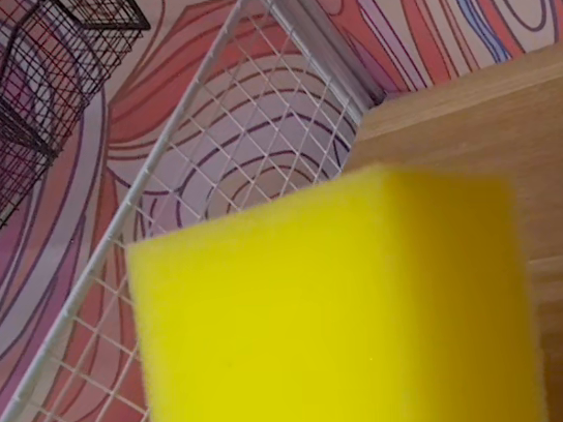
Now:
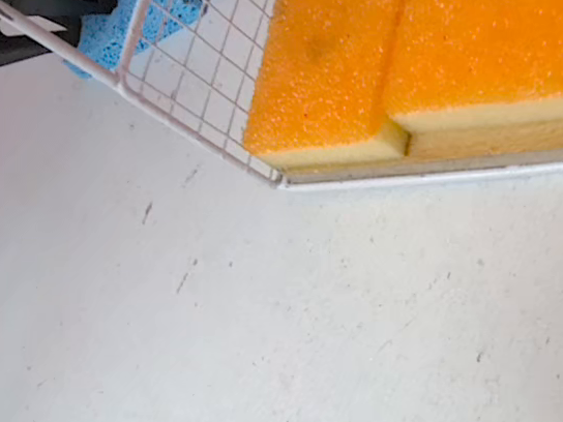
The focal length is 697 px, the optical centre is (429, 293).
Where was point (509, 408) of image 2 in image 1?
out of view
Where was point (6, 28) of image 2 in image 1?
out of view
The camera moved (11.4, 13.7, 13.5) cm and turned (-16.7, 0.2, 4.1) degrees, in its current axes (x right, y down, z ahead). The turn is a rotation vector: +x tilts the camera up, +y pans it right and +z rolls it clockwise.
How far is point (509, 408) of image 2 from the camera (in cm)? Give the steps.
In image 1: out of view, so can't triangulate
Estimated depth ≈ 21.2 cm
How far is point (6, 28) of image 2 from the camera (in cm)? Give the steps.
In image 1: out of view, so can't triangulate
Estimated depth ≈ 38.2 cm
